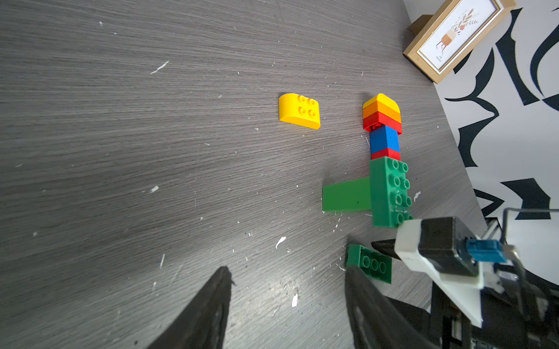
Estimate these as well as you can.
What lateral correction lines the TCP up with the green block at (346,195) in centimeters? Just the number. Positive means left. Answer: -7.2
the move, not forward, that aims the claw at the yellow brick at (300,113) in centimeters? Just the number. Use signs: + is left and up. Answer: -2.0, 3.4
How far past the fingertips, in the pointing direction, is the green lego brick at (375,263) in centimeters? Just the number. Answer: 11.2
